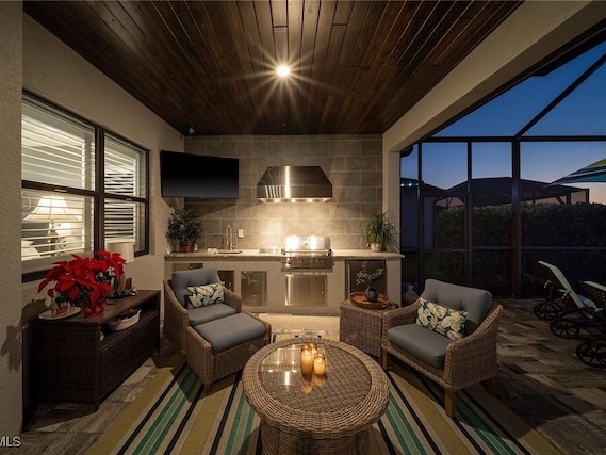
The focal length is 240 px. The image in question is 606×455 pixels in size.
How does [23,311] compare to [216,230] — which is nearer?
[23,311]

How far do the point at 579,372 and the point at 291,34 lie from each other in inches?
162

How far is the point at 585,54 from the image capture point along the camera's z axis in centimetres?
382

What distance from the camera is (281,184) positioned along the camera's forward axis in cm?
414

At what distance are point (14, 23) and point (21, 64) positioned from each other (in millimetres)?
240

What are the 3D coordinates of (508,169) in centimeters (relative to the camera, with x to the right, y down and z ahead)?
(371, -105, 468)

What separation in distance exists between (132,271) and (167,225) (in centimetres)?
107

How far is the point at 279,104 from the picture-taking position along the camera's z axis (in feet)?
10.9

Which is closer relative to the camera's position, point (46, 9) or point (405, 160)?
point (46, 9)

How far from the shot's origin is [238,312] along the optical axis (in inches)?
106

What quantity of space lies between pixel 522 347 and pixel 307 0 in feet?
13.5

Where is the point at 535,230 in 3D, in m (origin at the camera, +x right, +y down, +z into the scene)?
(4.20, 0.06, 4.72)

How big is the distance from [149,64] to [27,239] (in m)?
1.95

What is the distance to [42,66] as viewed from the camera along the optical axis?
187 cm

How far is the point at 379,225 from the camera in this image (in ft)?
14.2

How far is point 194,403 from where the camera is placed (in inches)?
75.3

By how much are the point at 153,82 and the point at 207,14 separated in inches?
52.6

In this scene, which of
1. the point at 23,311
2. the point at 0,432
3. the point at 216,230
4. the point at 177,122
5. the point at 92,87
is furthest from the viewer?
the point at 216,230

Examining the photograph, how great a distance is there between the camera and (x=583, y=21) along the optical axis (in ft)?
5.09

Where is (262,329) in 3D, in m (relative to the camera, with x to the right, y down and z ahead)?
(-0.42, 1.02, 2.39)

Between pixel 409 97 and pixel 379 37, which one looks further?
pixel 409 97

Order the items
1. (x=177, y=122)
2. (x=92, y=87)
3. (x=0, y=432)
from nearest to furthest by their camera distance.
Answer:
(x=0, y=432)
(x=92, y=87)
(x=177, y=122)

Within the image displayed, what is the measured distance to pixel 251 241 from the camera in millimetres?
4539
